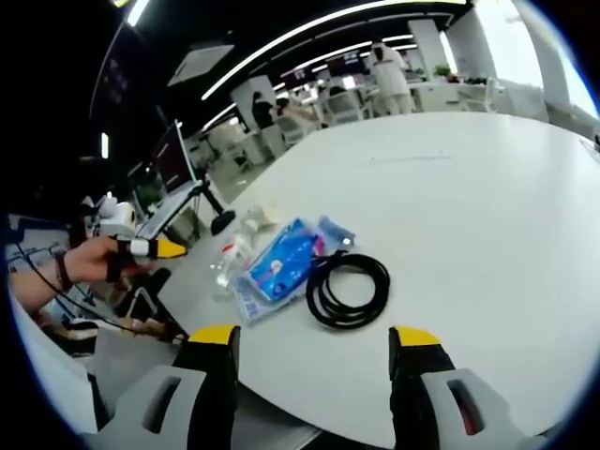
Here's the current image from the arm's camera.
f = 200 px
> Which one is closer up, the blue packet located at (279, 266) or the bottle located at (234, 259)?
The blue packet
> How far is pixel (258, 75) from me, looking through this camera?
10.8 feet
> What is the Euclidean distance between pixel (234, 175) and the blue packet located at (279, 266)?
14.7 feet
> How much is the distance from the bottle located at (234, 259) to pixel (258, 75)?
15.5 feet
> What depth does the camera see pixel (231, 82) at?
11.3 feet
